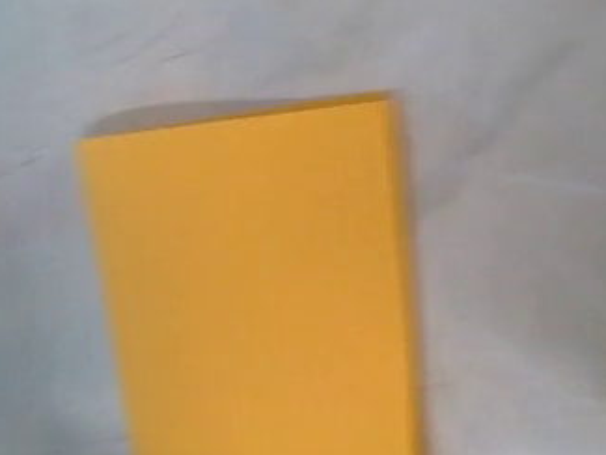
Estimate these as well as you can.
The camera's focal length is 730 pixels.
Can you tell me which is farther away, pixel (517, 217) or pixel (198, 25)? Pixel (198, 25).
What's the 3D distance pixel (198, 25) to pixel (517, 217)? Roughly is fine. 8 cm.
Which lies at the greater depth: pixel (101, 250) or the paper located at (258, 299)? Pixel (101, 250).
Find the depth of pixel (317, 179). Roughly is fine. 14 cm.
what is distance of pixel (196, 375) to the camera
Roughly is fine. 18 cm.
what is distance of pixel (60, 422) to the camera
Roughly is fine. 23 cm.
